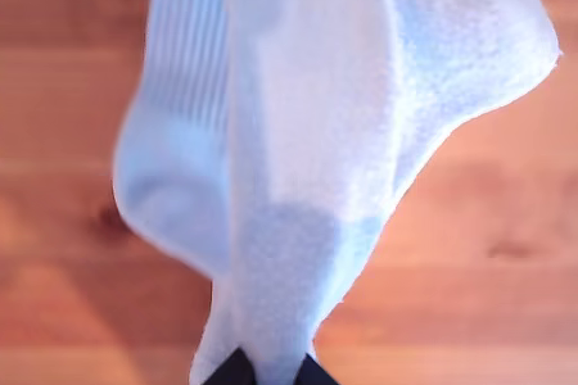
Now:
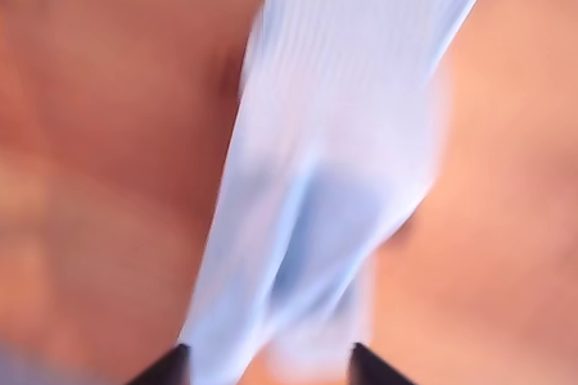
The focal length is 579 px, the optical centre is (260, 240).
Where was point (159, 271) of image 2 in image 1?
[116, 374]
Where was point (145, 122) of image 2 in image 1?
[40, 253]
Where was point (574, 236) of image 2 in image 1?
[504, 209]
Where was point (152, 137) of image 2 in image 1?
[53, 264]
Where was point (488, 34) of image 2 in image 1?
hidden
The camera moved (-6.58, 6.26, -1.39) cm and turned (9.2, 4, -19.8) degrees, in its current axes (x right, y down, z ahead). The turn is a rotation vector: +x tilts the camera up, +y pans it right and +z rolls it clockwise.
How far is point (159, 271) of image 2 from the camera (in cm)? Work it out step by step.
In image 1: (116, 374)
Lens distortion: small
Without the rotation = (116, 374) rotated by (-9.2, -4, 19.8) degrees = (9, 410)
Shift in x = 9 - 159 = -150 px
Pixels from centre = 9 - 260 = -251 px
Depth = (focal length * move right - pixels from centre * move ahead) / shift = (579 * (-6.58) - (-251) * (-1.39)) / (-150) = (-3809.82 - 348.89) / (-150) = -4158.71 / (-150) = 27.7 cm
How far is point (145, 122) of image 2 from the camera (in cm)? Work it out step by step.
In image 1: (40, 253)
Lens distortion: small
Without the rotation = (40, 253) rotated by (-9.2, -4, 19.8) degrees = (-16, 261)
Shift in x = -16 - 145 = -161 px
Pixels from centre = -16 - 260 = -276 px
Depth = (focal length * move right - pixels from centre * move ahead) / shift = (579 * (-6.58) - (-276) * (-1.39)) / (-161) = (-3809.82 - 383.64) / (-161) = -4193.46 / (-161) = 26.0 cm
